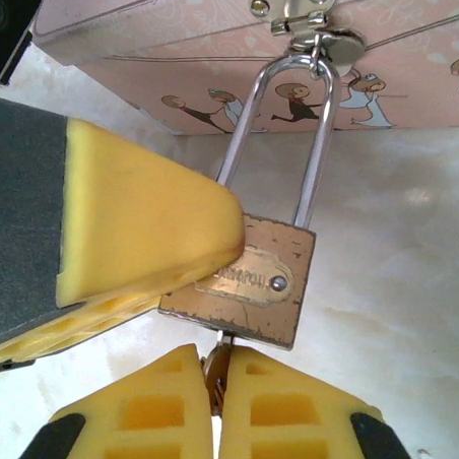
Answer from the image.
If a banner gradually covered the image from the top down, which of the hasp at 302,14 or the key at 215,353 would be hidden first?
The hasp.
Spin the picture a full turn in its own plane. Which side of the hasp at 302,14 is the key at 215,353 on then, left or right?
Left.
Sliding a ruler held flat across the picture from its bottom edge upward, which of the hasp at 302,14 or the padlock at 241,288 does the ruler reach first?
The padlock.
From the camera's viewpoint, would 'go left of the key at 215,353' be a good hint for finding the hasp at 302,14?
No.
